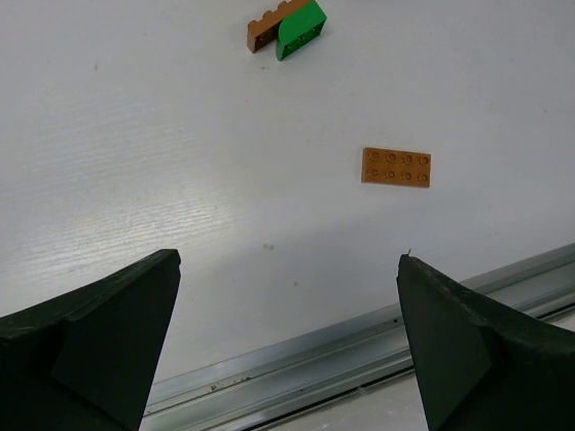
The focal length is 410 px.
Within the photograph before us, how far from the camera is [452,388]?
9.4cm

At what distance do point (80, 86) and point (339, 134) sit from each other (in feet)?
0.740

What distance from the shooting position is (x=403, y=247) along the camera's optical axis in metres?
0.372

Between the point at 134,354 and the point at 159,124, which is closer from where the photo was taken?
the point at 134,354

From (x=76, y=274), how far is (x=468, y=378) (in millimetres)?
328

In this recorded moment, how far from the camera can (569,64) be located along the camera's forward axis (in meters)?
0.403

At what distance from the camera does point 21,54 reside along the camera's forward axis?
13.34 inches

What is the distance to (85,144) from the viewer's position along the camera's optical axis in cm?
34.1

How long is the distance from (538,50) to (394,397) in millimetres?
371

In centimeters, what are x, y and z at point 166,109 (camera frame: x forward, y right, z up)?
(35.1, -10.4, 9.1)

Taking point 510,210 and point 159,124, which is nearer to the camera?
point 159,124

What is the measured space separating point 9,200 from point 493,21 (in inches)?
18.59

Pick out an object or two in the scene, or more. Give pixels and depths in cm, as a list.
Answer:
- brown plate [396, 167]: 36.6 cm
- table [128, 151]: 34.5 cm

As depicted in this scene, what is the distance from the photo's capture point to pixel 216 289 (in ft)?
1.144

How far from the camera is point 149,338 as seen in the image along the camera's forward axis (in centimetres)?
12.4

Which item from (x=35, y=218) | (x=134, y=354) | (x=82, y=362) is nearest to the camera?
(x=82, y=362)

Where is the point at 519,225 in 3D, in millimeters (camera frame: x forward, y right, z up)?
(388, 229, -10)

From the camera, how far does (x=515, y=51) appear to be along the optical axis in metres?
0.396
